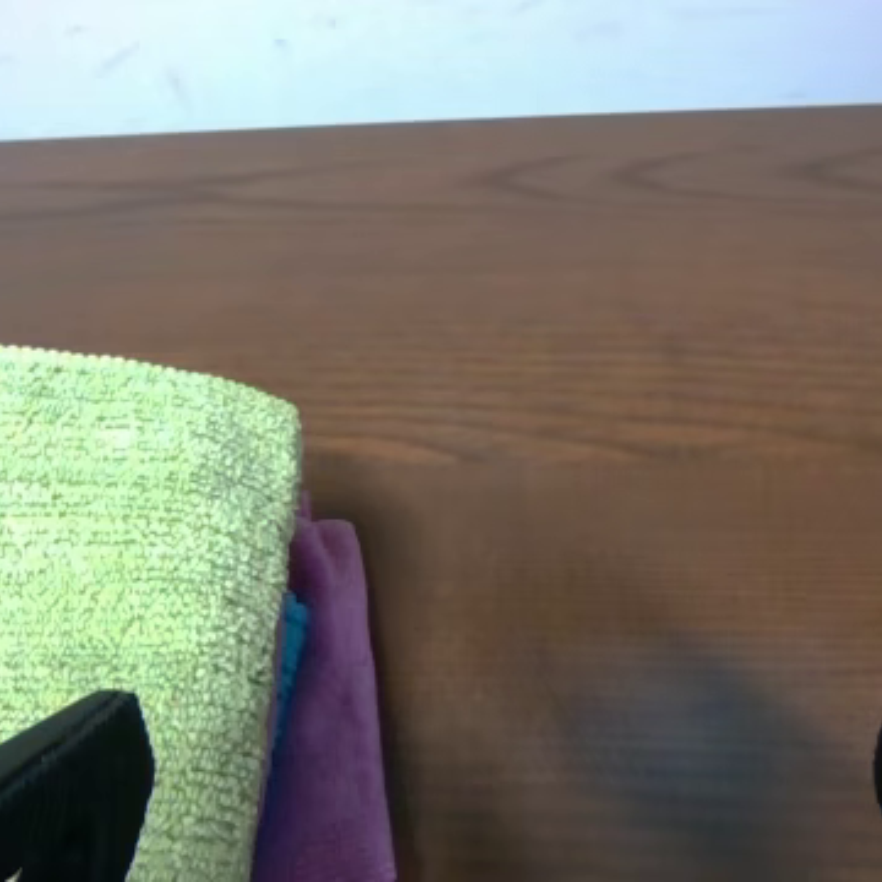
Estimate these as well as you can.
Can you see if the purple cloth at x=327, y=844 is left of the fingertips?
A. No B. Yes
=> B. Yes
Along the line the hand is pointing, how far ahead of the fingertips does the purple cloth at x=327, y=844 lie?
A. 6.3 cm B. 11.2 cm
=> A. 6.3 cm
